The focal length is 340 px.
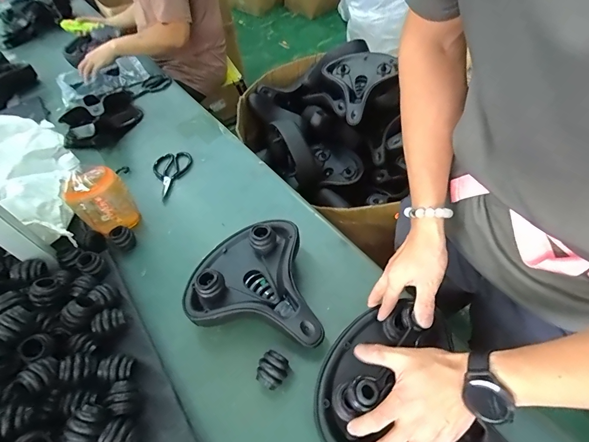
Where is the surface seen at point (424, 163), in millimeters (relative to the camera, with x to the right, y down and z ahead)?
(168, -75, 436)

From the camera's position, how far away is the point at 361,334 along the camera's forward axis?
513 millimetres

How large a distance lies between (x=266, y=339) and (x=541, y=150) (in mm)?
476

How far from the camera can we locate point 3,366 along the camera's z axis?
0.491 meters

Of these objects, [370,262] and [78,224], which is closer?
[370,262]

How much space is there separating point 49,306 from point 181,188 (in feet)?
1.245

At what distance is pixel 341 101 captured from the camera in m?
1.042

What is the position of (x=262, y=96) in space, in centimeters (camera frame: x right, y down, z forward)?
(-11.0, -42.8, 115.7)

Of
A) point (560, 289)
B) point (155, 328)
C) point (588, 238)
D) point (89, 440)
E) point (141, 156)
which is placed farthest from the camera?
point (141, 156)

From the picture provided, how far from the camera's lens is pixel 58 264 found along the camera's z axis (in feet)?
2.205

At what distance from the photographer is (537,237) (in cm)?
37.7

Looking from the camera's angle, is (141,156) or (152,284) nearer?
(152,284)

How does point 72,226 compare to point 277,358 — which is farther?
point 72,226

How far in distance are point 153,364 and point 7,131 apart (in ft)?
2.863

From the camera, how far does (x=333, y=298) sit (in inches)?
24.42

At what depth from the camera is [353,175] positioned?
1044 mm

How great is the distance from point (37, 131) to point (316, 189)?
31.57 inches

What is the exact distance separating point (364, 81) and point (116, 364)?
0.962 meters

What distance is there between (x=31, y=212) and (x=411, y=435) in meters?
0.784

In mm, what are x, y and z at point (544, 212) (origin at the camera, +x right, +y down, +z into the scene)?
(249, -9, 334)

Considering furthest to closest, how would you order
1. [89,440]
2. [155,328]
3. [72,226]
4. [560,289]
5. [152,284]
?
[72,226], [152,284], [155,328], [89,440], [560,289]

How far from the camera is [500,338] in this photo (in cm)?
52.2

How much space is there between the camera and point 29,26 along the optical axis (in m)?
1.775
